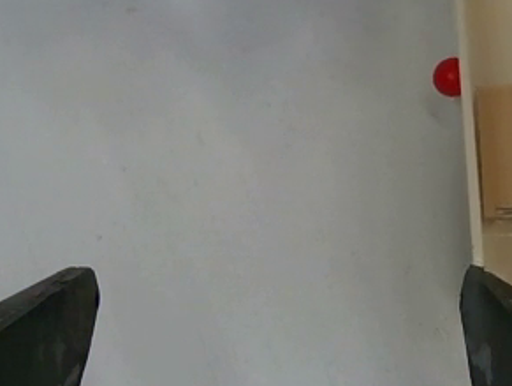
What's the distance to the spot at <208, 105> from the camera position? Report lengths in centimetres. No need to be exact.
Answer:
About 40 centimetres from the camera.
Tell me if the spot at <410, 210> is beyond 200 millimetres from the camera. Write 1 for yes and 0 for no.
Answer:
1
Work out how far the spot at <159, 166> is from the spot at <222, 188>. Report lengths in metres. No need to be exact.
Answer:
Straight line: 0.04 metres.
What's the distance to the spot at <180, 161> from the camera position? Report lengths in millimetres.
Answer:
I'd estimate 397 millimetres.
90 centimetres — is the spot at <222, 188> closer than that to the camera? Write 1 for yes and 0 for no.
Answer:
1
